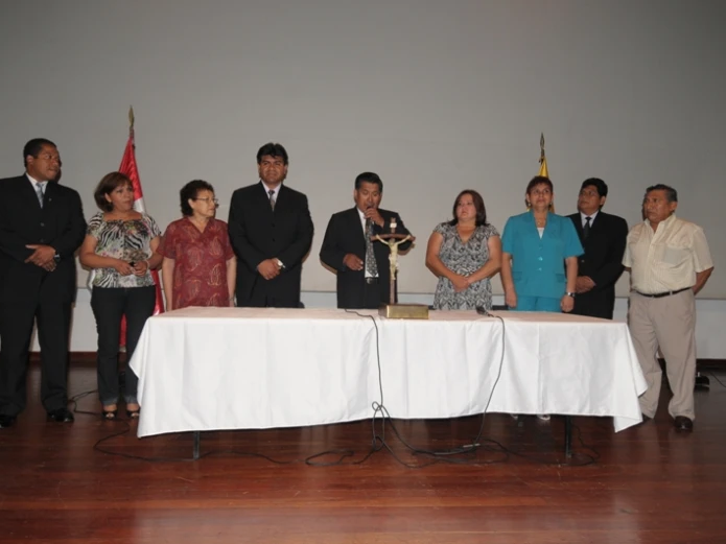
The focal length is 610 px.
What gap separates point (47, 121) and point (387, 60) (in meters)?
3.25

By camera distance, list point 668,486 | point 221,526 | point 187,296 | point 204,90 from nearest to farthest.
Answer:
point 221,526
point 668,486
point 187,296
point 204,90

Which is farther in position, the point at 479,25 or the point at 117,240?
the point at 479,25

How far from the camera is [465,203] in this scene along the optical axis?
377 centimetres

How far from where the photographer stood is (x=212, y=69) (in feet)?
18.9

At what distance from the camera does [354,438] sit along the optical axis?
11.4ft

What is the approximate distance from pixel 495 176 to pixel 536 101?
852 millimetres

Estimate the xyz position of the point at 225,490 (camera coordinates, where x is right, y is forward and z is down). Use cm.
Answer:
(-58, 258, 92)

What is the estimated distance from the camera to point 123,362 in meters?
5.68

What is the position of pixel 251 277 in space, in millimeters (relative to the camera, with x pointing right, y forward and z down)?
(-730, 3977, 34)

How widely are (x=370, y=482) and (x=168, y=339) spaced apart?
44.1 inches

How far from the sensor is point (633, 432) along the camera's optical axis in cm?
379

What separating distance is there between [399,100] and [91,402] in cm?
379

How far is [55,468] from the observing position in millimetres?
2800

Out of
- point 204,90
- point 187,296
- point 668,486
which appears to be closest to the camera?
point 668,486

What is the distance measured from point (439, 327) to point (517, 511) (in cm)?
89

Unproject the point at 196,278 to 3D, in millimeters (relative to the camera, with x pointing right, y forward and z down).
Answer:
(-1028, 3766, 39)

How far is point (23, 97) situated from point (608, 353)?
547cm

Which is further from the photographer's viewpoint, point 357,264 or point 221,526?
point 357,264

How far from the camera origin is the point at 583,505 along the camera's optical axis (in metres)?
2.51

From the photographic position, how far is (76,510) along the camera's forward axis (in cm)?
231

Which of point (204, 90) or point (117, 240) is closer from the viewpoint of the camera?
point (117, 240)

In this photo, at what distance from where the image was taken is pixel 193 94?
5.75m
